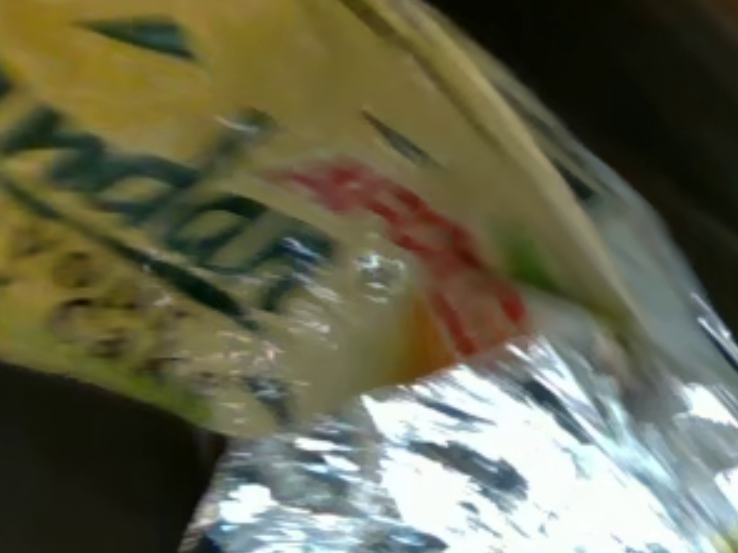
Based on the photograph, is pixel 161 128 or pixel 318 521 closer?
pixel 161 128

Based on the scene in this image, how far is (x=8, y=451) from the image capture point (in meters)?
0.092

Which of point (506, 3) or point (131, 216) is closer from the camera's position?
point (131, 216)

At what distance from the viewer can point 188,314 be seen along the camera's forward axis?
3.13 inches

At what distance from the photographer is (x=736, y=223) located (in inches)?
4.52

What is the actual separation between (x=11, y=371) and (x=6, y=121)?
0.032 metres

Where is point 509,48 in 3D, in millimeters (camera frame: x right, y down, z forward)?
(17, -28, 100)

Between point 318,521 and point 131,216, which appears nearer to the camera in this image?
point 131,216

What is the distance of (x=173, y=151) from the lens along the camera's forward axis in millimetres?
74

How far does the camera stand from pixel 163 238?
0.251 ft

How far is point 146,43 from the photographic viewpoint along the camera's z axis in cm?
7.1

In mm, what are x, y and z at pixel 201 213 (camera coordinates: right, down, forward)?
(-14, -5, 77)

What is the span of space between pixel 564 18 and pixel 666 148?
0.023 metres

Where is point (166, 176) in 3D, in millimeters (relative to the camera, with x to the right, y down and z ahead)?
(-17, -8, 75)

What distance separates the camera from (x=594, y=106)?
0.104 metres

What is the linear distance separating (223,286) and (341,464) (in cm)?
2.8

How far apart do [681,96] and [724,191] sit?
1.6cm

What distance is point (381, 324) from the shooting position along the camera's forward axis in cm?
8.5

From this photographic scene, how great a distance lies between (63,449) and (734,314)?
92 millimetres

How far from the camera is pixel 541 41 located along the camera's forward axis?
3.95 inches
